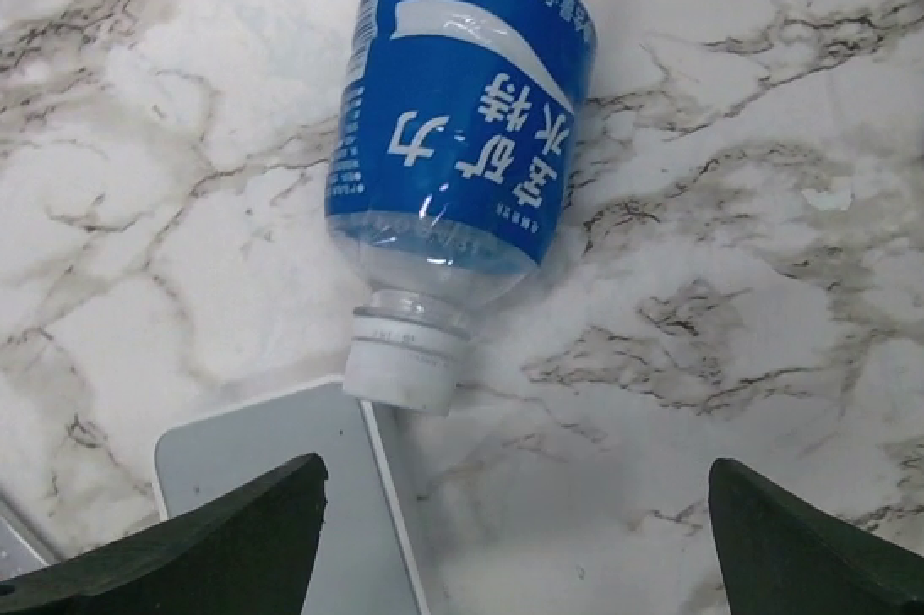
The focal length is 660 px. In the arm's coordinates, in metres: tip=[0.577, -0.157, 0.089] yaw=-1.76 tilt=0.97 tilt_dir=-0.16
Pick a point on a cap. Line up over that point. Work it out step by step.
Cap: at (402, 364)
Spot straight below the gripper: (532, 467)
Offset right in the picture ≈ -0.031 m
Offset up in the picture ≈ 0.027 m
Picture right, in the arm's axes = (cos(yaw), sin(yaw)) = (cos(-1.76), sin(-1.76)) = (-0.188, -0.982)
Picture up, in the arm's axes = (-sin(yaw), cos(yaw)) = (0.982, -0.188)
Move = offset right × picture right + offset up × picture up = -0.031 × (-0.188, -0.982) + 0.027 × (0.982, -0.188) = (0.032, 0.025) m
Goal = tip + move = (0.577, -0.157) + (0.032, 0.025) = (0.609, -0.132) m
Distance to move = √(0.032² + 0.025²) = 0.041 m
Lined up before the move (within 0.02 m)? 0.041 ≥ 0.02, so no
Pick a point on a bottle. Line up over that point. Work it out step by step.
Bottle: at (467, 85)
Spot straight below the gripper: (532, 467)
Offset right in the picture ≈ -0.011 m
Offset up in the picture ≈ 0.091 m
Picture right, in the arm's axes = (cos(yaw), sin(yaw)) = (cos(-1.76), sin(-1.76)) = (-0.188, -0.982)
Picture up, in the arm's axes = (-sin(yaw), cos(yaw)) = (0.982, -0.188)
Move = offset right × picture right + offset up × picture up = -0.011 × (-0.188, -0.982) + 0.091 × (0.982, -0.188) = (0.091, -0.006) m
Goal = tip + move = (0.577, -0.157) + (0.091, -0.006) = (0.668, -0.163) m
Distance to move = √(0.091² + (-0.006)²) = 0.091 m
Lined up before the move (within 0.02 m)? 0.091 ≥ 0.02, so no
